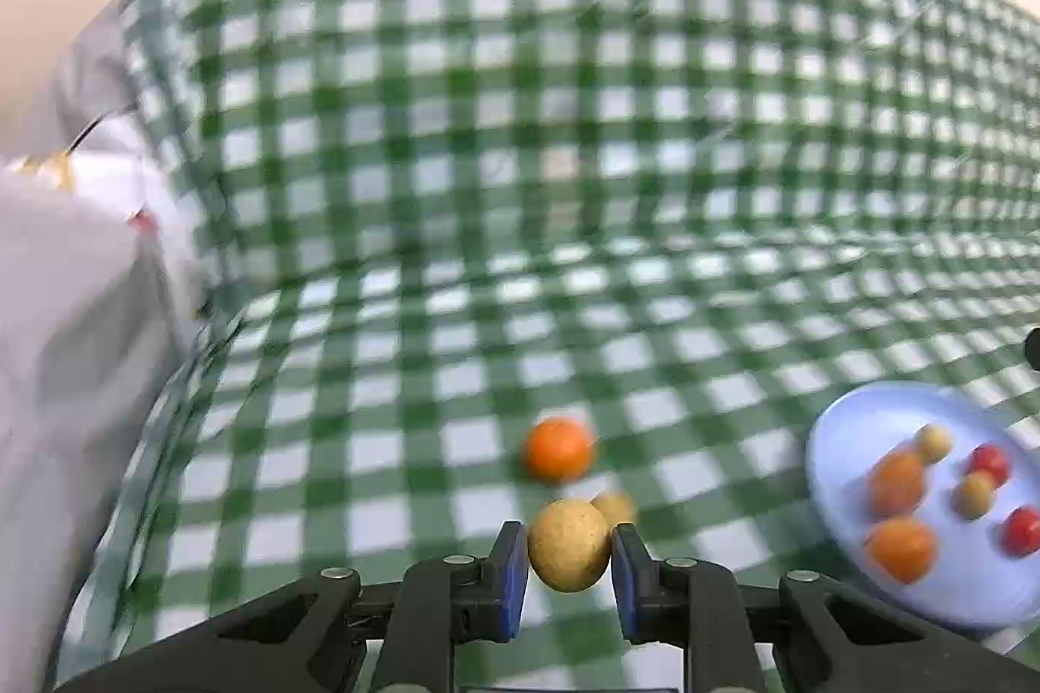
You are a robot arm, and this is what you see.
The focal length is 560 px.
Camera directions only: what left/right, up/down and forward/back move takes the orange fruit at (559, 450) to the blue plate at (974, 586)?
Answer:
right: 238 mm; down: 79 mm; back: 68 mm
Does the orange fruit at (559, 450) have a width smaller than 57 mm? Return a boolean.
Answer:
true
